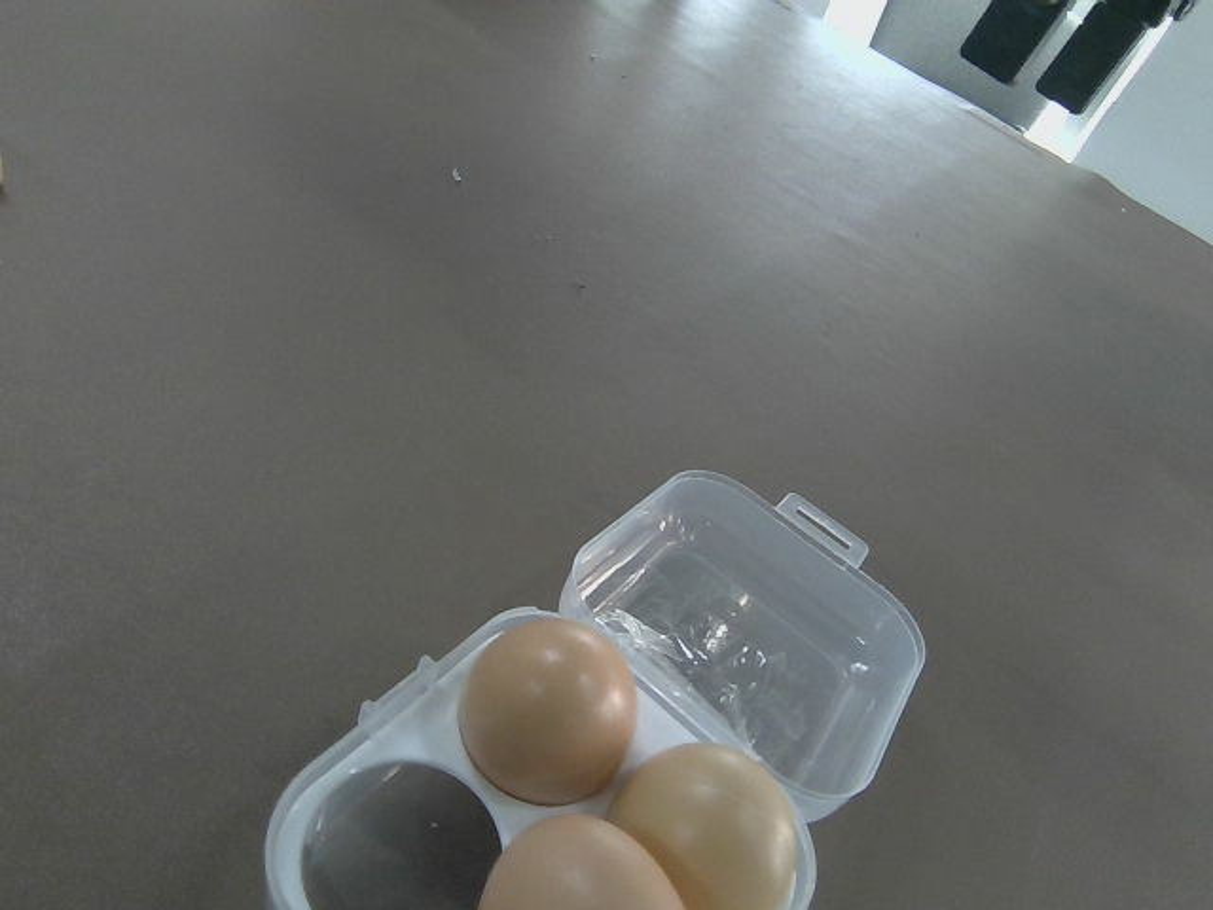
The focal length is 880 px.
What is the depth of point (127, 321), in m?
0.314
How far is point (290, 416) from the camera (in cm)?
30.7
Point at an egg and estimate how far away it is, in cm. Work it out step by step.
Pixel: (550, 692)
Edges: (512, 793), (586, 627)
Span in the image = √((586 − 512)² + (793 − 627)²) = 182 px
Physical span ≈ 4.0 cm
Distance = focal length × physical span / span in the image = 880 × 4.0 / 182 = 19.3 cm
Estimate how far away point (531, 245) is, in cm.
44.7
